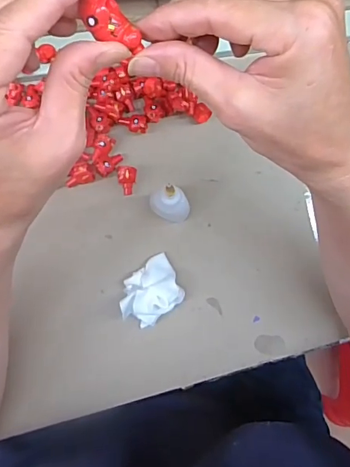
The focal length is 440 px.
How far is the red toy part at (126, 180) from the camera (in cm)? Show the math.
Opposite edges: (128, 165), (125, 195)
Actual span ≈ 2.7 cm
Apparent span = √((128 − 125)² + (195 − 165)²) = 30 px
Distance from the camera = focal length × actual span ÷ apparent span = 440 × 2.7 ÷ 30 = 39.6 cm
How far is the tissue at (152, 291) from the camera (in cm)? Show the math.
Opposite edges: (121, 315), (175, 272)
Actual span ≈ 5.9 cm
Apparent span = √((175 − 121)² + (315 − 272)²) = 69 px
Distance from the camera = focal length × actual span ÷ apparent span = 440 × 5.9 ÷ 69 = 37.6 cm
